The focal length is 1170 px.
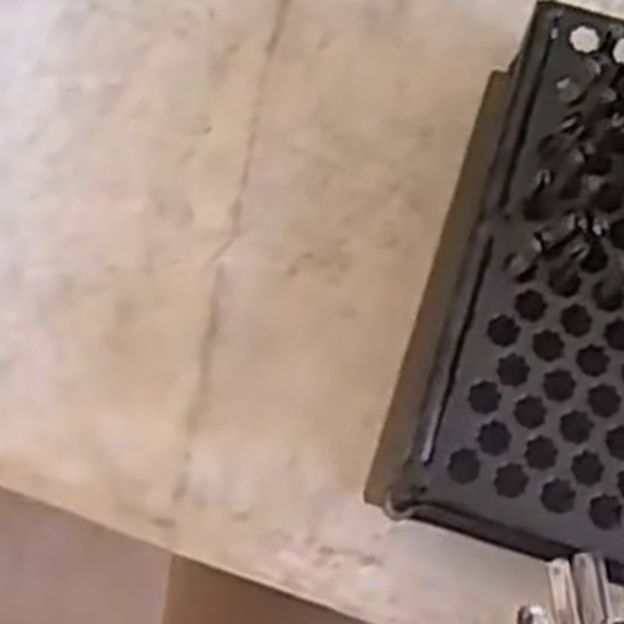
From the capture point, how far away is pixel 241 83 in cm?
37.6

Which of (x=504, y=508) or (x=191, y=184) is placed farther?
(x=191, y=184)

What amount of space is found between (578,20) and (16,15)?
0.19m

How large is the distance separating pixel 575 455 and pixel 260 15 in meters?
0.18

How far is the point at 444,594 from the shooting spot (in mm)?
343

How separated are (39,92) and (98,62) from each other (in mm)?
21

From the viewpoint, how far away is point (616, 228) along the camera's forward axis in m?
0.30

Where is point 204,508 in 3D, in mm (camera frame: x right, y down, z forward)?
(-31, 56, 344)

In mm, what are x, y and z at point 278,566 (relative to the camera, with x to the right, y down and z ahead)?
(-10, 73, 346)

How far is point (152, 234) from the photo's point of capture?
1.194 ft

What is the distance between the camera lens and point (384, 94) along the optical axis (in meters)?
0.38

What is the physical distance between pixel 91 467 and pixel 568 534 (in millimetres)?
141

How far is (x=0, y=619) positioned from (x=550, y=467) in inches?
30.05

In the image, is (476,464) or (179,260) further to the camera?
(179,260)

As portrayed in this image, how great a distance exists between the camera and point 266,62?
1.238 ft

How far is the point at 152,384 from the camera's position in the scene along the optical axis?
351 millimetres

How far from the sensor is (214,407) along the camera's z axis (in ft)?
1.15

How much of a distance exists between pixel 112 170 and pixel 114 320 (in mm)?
48

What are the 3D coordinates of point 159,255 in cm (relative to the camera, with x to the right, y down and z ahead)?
(-4.7, -1.8, 36.3)

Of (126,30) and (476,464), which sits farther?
(126,30)

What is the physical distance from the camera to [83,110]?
375mm
